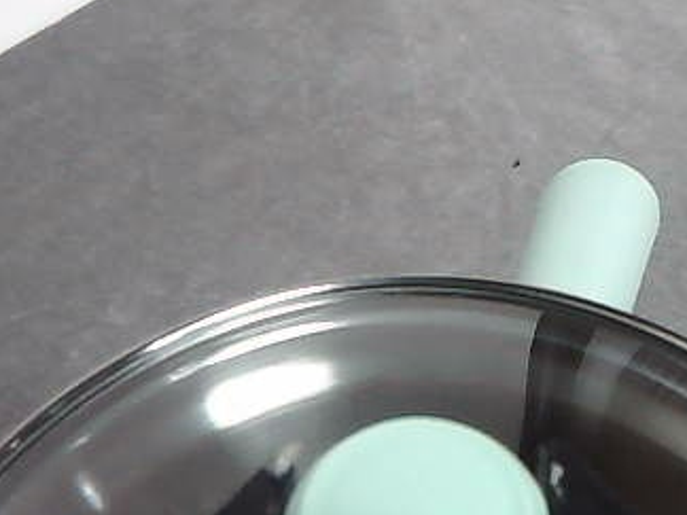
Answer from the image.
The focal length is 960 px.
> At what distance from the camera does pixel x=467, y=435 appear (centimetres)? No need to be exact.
approx. 11 cm
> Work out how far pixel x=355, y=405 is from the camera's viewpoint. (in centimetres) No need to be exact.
approx. 19 cm
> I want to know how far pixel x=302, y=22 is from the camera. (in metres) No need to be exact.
approx. 0.56 m
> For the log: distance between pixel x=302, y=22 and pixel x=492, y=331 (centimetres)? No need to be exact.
approx. 40 cm
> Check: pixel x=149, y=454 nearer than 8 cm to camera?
no
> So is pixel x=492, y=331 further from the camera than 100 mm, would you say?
yes
